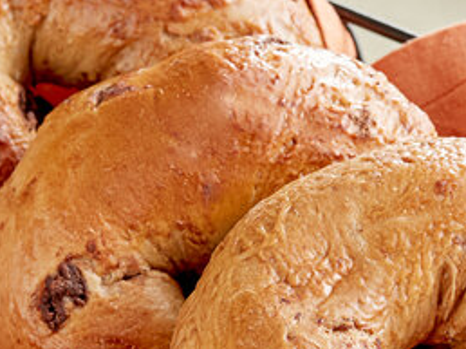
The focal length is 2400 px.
the bagel @ (448, 299) distance to camera: 19.0 in.
the bagel @ (448, 299) to the chocolate chip in bagel @ (62, 293) straight line: 3.1 in.
the chocolate chip in bagel @ (62, 293) length: 0.5 in.
